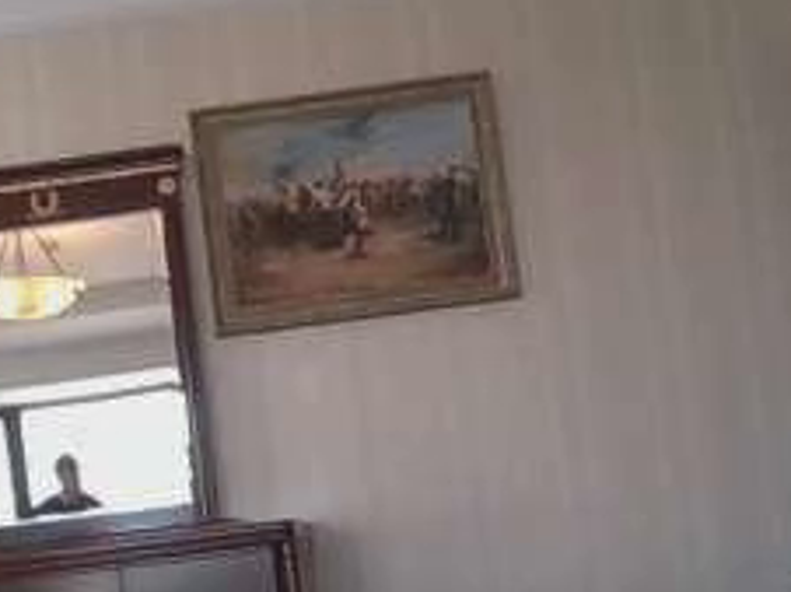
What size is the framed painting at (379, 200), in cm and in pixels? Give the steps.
True size ≈ 78.4 cm
Opposite edges: (203, 225), (502, 184)
Apparent size = sqrt((502 - 203)^2 + (225 - 184)^2) = 302 px
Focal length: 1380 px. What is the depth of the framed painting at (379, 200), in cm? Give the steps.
Depth = focal length * true size / apparent size = 1380 * 78.4 / 302 = 358.3 cm
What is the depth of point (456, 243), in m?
3.57
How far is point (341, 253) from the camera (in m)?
3.57
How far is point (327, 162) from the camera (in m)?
3.59
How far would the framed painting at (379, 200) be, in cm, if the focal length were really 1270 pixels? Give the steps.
Depth = focal length * true size / apparent size = 1270 * 78.4 / 302 = 329.7 cm
